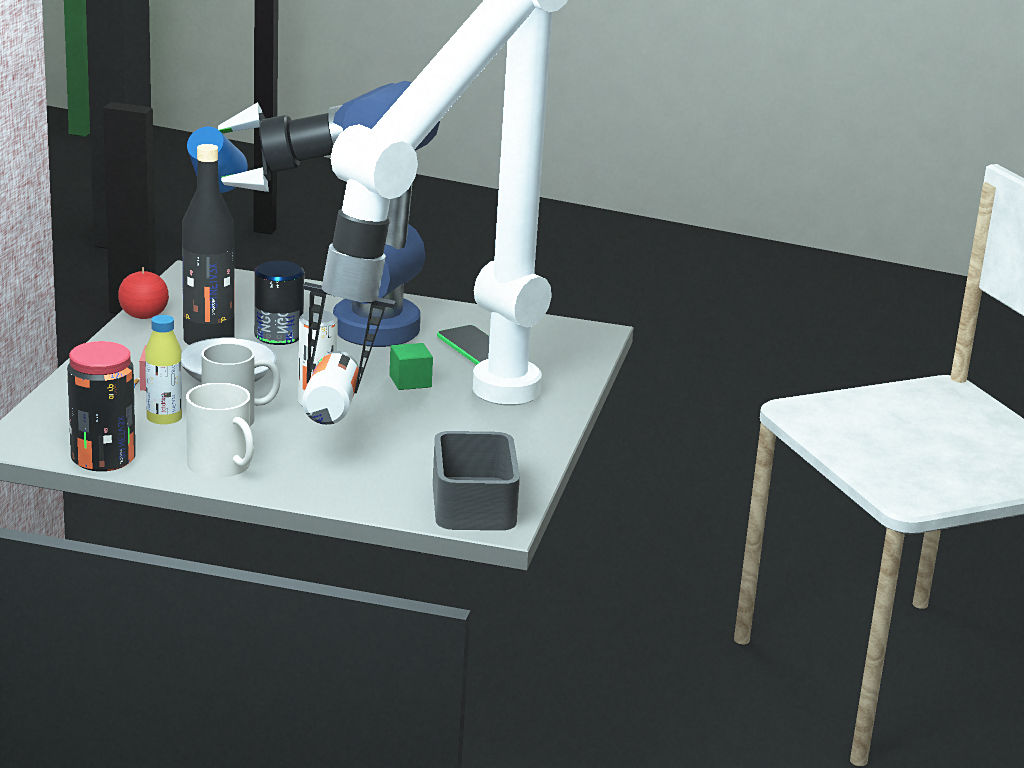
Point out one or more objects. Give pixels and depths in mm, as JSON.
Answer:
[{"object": "jar", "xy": [101, 406], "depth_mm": 2530}, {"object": "can", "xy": [278, 302], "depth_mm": 2937}]

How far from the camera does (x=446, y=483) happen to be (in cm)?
246.5

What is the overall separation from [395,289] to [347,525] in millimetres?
583

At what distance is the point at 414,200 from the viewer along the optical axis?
5477 mm

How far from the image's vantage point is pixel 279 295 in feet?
9.619

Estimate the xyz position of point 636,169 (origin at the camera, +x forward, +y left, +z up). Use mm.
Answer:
(5426, -342, 589)

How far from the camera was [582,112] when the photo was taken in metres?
5.420

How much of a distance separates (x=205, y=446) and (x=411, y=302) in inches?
23.27

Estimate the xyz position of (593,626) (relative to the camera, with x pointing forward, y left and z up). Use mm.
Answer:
(3522, -145, -432)

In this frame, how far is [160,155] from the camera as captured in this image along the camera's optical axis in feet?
18.684

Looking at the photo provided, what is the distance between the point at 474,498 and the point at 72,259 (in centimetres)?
271.9

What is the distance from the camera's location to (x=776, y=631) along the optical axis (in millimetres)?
3542

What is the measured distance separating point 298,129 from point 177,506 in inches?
28.44

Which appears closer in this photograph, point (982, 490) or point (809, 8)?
point (982, 490)

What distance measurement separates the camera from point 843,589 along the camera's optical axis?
3.690 m

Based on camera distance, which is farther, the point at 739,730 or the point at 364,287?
the point at 739,730

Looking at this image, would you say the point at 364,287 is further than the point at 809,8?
No

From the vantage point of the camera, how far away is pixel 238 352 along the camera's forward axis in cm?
272.4
